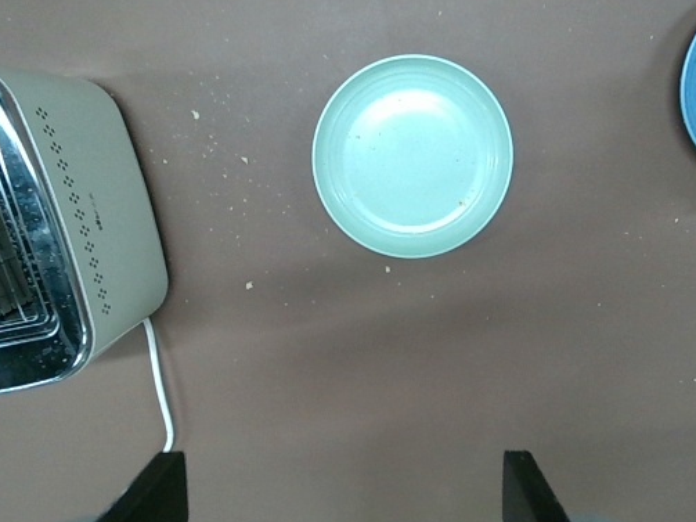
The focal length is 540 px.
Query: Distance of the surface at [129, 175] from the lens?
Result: From the lens, the surface at [129, 175] is about 52.8 centimetres away.
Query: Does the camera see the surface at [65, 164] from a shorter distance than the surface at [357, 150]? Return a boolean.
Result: true
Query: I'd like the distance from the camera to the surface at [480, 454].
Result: The estimated depth of the surface at [480, 454] from the camera is 62.4 centimetres.
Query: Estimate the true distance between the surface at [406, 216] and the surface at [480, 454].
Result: A string stretched from the surface at [406, 216] to the surface at [480, 454] would measure 29.9 centimetres.
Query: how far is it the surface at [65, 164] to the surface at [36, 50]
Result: As the crow flies, the surface at [65, 164] to the surface at [36, 50] is 20.0 centimetres.
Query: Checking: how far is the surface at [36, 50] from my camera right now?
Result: From the viewpoint of this photo, the surface at [36, 50] is 54.6 centimetres away.
